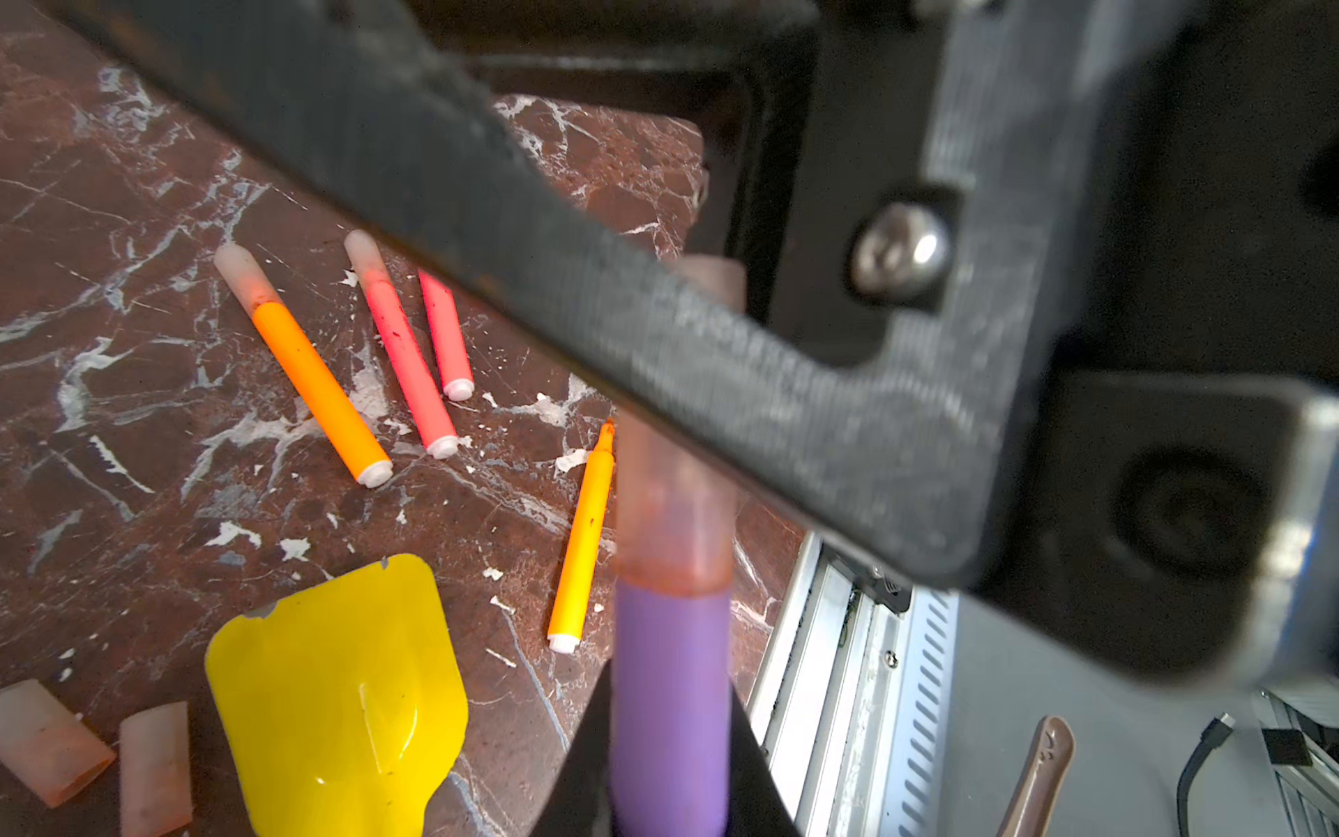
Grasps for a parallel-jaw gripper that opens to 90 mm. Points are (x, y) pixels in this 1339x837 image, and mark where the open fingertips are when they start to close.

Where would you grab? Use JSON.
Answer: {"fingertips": [[258, 387], [345, 355]]}

